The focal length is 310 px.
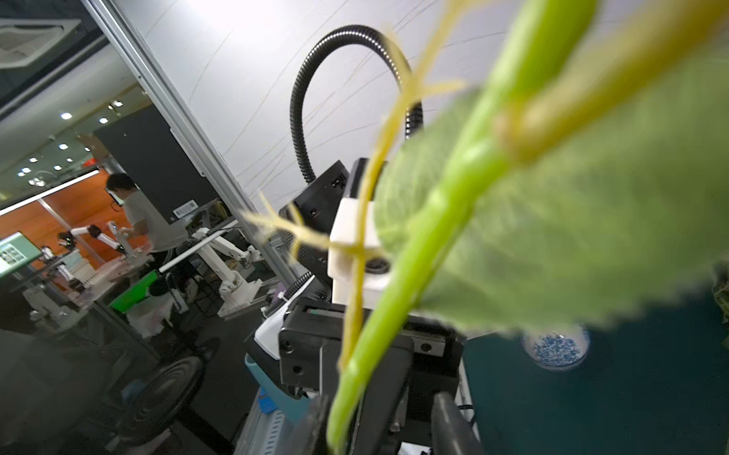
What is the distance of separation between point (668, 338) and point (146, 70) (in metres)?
1.02

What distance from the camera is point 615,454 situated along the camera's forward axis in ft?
1.44

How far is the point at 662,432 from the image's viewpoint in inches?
17.21

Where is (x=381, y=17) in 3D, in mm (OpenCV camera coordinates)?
(30, -314, 510)

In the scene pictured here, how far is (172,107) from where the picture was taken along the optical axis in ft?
1.88

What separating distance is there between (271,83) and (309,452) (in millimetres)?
583

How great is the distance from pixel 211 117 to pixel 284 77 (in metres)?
0.15

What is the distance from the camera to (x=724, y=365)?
468 mm

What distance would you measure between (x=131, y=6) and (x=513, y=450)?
0.92 m

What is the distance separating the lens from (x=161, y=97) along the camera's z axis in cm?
56.7

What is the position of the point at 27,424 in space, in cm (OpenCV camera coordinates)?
(-112.4, 61.7, 105.7)

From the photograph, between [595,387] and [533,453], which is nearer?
[533,453]

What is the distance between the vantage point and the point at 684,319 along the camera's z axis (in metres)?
0.55

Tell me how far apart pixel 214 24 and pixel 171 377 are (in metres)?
1.28

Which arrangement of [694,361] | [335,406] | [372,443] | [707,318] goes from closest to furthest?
[335,406] < [372,443] < [694,361] < [707,318]

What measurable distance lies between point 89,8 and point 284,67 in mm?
300

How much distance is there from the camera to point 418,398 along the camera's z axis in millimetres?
159

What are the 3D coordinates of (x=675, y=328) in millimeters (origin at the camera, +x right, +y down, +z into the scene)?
(576, 176, 543)

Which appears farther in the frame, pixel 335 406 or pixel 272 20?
pixel 272 20

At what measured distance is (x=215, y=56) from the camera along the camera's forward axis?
1.787 ft

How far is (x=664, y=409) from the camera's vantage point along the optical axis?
0.46 m

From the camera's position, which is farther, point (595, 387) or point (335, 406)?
point (595, 387)

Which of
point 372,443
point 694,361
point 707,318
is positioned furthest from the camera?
point 707,318
